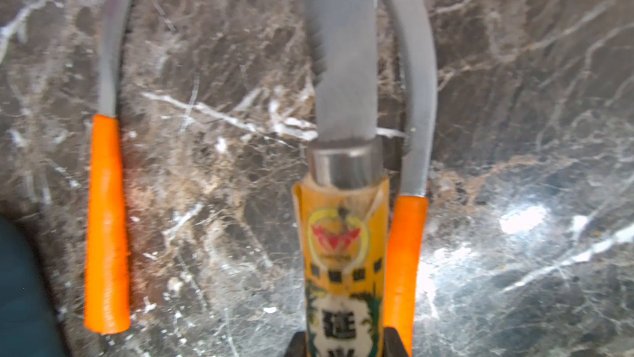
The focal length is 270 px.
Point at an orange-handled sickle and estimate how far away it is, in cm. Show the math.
Pixel: (106, 274)
Endpoints: (107, 117), (107, 333)
Apparent size = 333 - 117 = 216 px
Actual size ~ 14.3 cm
Distance = focal length * actual size / apparent size = 270 * 14.3 / 216 = 17.9 cm
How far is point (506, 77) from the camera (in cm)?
12.2
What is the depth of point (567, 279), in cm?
13.3
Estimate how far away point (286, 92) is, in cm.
14.8
